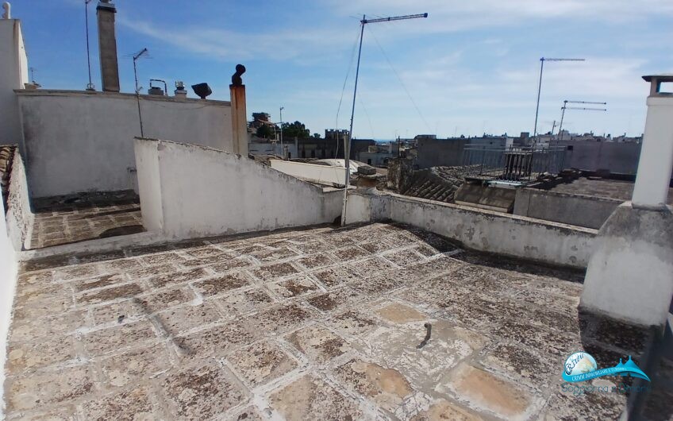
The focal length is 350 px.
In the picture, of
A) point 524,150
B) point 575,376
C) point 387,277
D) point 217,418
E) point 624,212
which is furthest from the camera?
point 524,150

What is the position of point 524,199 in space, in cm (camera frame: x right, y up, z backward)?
(451, 26, -847)

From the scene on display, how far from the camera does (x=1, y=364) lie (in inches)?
96.0

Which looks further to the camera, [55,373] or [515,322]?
[515,322]

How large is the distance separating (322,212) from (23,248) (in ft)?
16.9

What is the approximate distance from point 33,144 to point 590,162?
24.2 metres

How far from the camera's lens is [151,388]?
2.33 metres

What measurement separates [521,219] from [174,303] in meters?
4.48

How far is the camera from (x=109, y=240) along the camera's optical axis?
501 cm

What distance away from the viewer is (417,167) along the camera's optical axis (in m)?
31.1

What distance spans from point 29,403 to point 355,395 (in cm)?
201

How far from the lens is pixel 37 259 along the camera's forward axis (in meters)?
4.43

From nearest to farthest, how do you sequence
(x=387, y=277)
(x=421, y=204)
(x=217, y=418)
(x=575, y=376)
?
(x=217, y=418) < (x=575, y=376) < (x=387, y=277) < (x=421, y=204)

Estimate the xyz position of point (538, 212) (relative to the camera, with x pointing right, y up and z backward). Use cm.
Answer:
(469, -5, -822)

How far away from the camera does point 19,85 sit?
27.8ft

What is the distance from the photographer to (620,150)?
19.2 meters

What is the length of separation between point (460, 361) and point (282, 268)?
233 cm

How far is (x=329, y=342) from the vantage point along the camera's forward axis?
9.51 feet

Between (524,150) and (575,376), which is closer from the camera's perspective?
(575,376)

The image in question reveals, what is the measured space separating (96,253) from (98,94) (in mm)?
5990

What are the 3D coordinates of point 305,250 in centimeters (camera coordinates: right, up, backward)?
(-43, -56, -493)

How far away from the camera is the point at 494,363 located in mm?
2670

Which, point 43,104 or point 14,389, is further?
point 43,104
